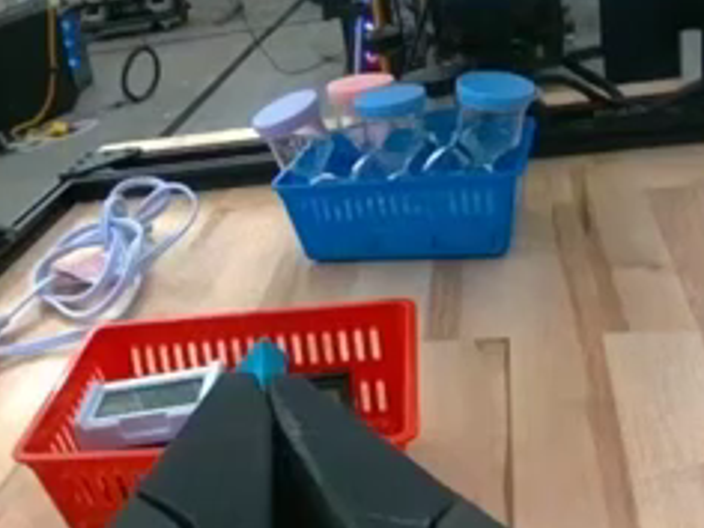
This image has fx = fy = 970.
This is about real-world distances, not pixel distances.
Let me check the distance from the spot at pixel x=598, y=323 to the spot at pixel x=636, y=79.
0.623 m
Let me check the distance from the spot at pixel x=1, y=168 to the spot at pixel x=25, y=377.
3.647 m
Let me check the distance from the spot at pixel x=442, y=505 to the spot at pixel x=252, y=490.
0.015 m
